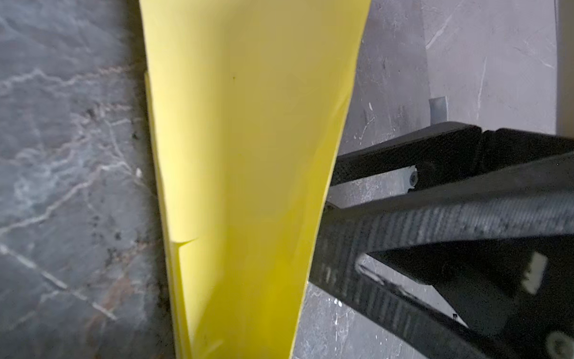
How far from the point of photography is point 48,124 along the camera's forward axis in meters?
0.059

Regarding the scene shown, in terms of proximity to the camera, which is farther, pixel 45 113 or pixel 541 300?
pixel 541 300

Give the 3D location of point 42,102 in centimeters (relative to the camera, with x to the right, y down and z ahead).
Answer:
(-4.8, -1.4, 5.9)

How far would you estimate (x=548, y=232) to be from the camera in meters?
0.072

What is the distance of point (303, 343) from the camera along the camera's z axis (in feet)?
0.440

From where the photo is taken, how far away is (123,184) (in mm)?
71

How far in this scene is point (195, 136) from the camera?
84mm

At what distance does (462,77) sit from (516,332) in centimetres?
62.5

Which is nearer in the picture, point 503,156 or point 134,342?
point 134,342

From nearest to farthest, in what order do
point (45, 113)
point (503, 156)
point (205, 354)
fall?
point (45, 113)
point (205, 354)
point (503, 156)

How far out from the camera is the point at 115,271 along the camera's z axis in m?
0.067

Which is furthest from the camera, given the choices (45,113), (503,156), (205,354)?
(503,156)

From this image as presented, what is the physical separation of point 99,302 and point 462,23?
704mm

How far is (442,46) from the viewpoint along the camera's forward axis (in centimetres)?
62.9

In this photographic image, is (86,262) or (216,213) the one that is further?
(216,213)

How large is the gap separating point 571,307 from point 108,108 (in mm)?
114

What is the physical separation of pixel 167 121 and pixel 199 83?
0.045 ft

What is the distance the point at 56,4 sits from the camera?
0.064 meters

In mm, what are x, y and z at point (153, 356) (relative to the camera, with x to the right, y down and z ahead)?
(-33, 40, 72)

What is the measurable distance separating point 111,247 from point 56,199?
0.048 feet

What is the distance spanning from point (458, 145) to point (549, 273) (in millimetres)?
62

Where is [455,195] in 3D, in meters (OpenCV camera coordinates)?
(0.038, 0.004, 0.077)

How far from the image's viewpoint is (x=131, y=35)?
0.254 feet
